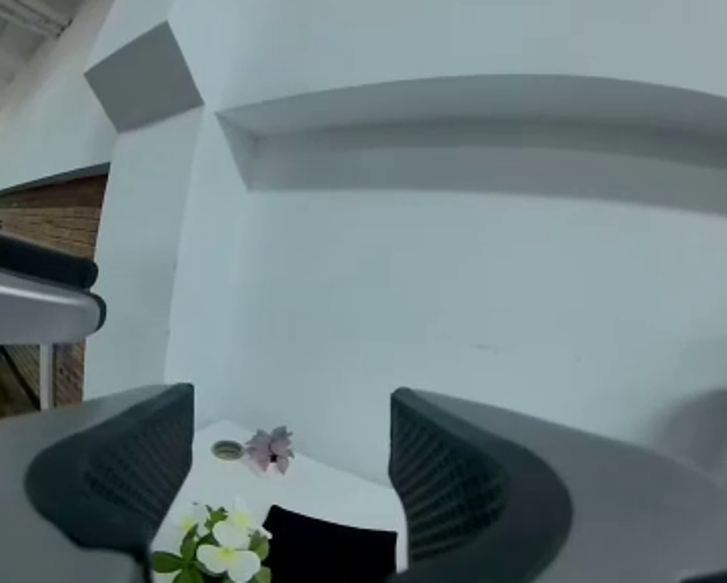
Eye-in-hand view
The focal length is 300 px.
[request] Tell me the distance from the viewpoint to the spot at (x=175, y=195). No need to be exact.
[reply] 54 cm.
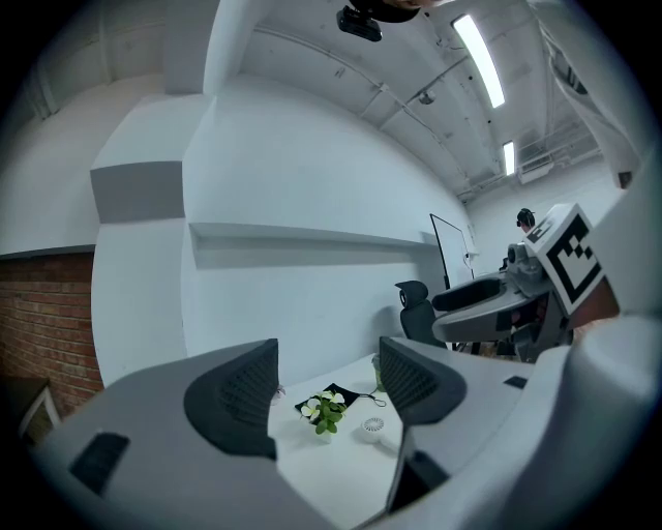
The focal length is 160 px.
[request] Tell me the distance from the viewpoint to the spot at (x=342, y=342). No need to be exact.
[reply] 85 cm.
